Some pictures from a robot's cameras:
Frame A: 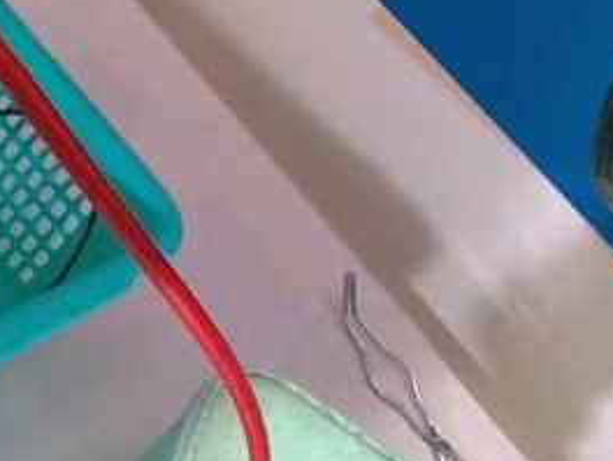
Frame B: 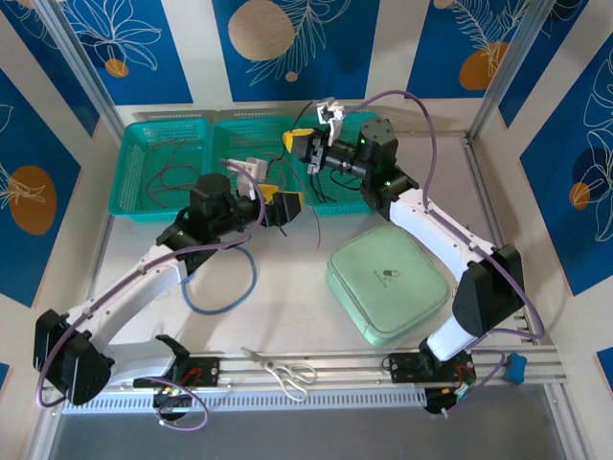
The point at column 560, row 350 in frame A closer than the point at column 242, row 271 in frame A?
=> No.
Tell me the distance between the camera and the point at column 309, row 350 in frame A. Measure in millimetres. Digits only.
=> 621
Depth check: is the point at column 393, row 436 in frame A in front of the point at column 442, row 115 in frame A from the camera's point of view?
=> Yes.
